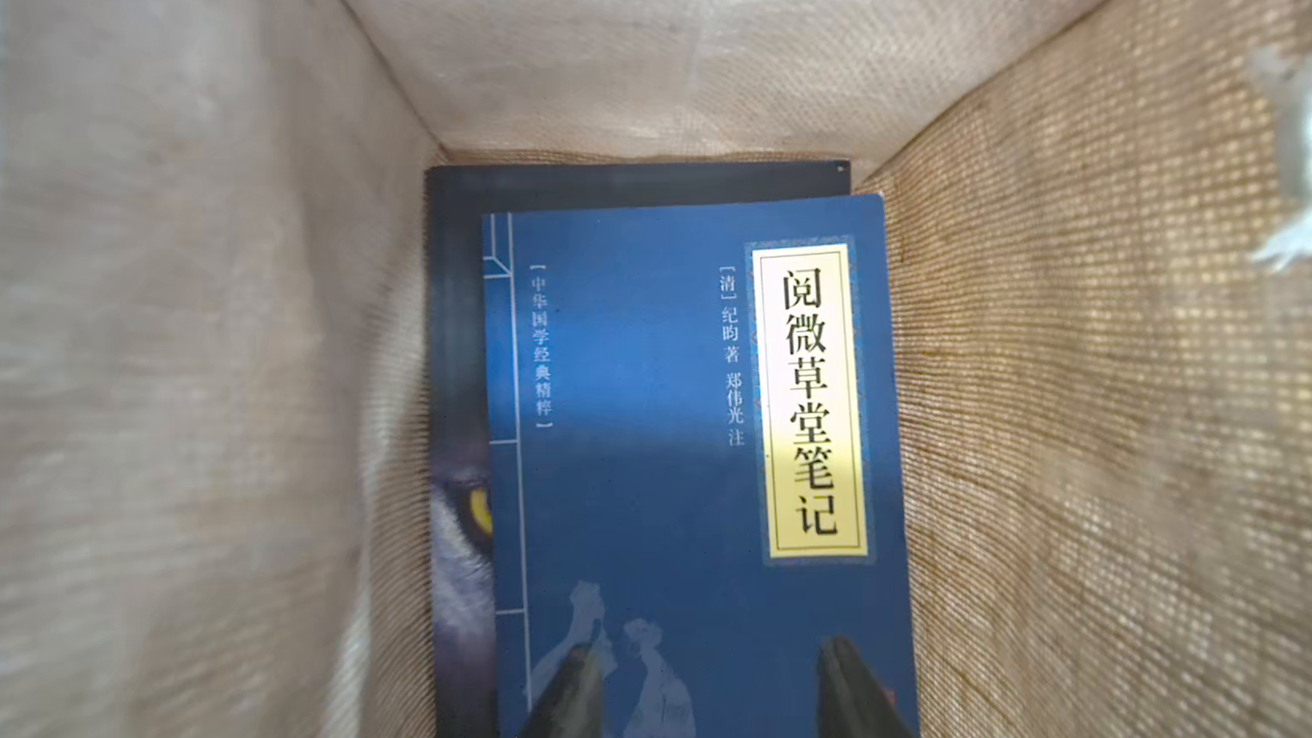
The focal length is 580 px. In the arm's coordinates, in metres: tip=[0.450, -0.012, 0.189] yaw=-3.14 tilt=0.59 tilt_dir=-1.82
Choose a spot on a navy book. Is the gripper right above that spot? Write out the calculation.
Navy book: pixel (666, 480)
Spot straight below the gripper: (665, 538)
Offset right in the picture: about 0.001 m
Offset up in the picture: about 0.017 m
Picture right, in the arm's axes = (cos(yaw), sin(yaw)) = (cos(-3.14), sin(-3.14)) = (-1.000, -0.002)
Picture up, in the arm's axes = (-sin(yaw), cos(yaw)) = (0.002, -1.000)
Move = offset right * picture right + offset up * picture up = 0.001 * (-1.000, -0.002) + 0.017 * (0.002, -1.000) = (-0.001, -0.017) m
New position = tip + move = (0.450, -0.012) + (-0.001, -0.017) = (0.449, -0.029) m
Distance to move = sqrt((-0.001)^2 + (-0.017)^2) = 0.017 m
Lined up (within 0.02 m)? 0.017 < 0.02, so yes
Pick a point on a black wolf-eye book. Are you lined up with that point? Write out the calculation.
Black wolf-eye book: pixel (462, 522)
Spot straight below the gripper: (665, 538)
Offset right in the picture: about -0.063 m
Offset up in the picture: about 0.004 m
Picture right, in the arm's axes = (cos(yaw), sin(yaw)) = (cos(-3.14), sin(-3.14)) = (-1.000, -0.002)
Picture up, in the arm's axes = (-sin(yaw), cos(yaw)) = (0.002, -1.000)
Move = offset right * picture right + offset up * picture up = -0.063 * (-1.000, -0.002) + 0.004 * (0.002, -1.000) = (0.063, -0.004) m
New position = tip + move = (0.450, -0.012) + (0.063, -0.004) = (0.513, -0.016) m
Distance to move = sqrt(0.063^2 + (-0.004)^2) = 0.063 m
Lined up (within 0.02 m)? 0.063 >= 0.02, so no
